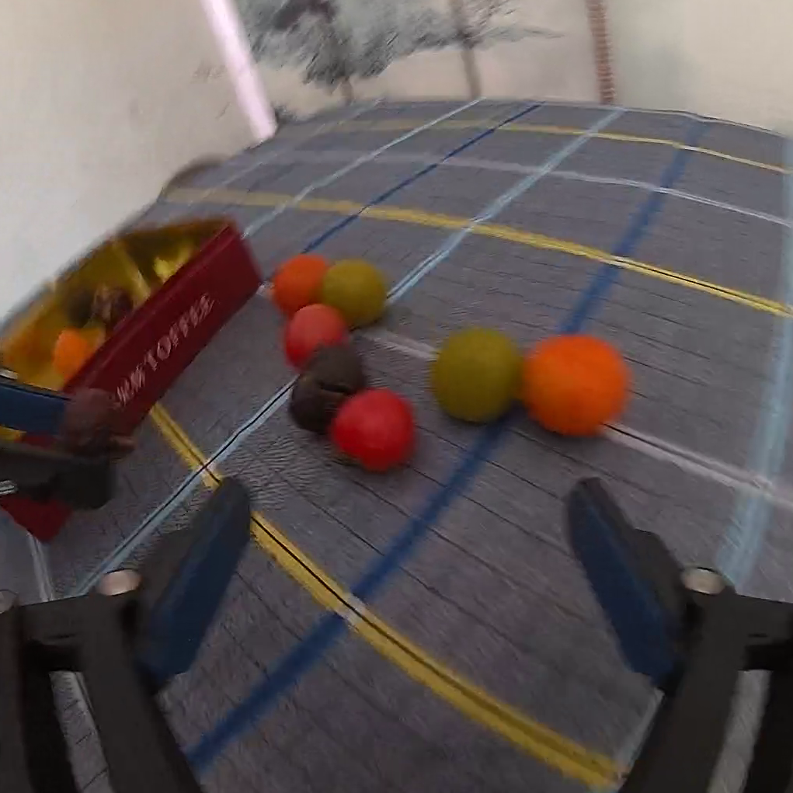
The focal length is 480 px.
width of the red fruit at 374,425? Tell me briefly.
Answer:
I'd put it at 3.1 centimeters.
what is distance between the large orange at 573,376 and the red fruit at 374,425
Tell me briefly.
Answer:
The distance is about 7.2 centimeters.
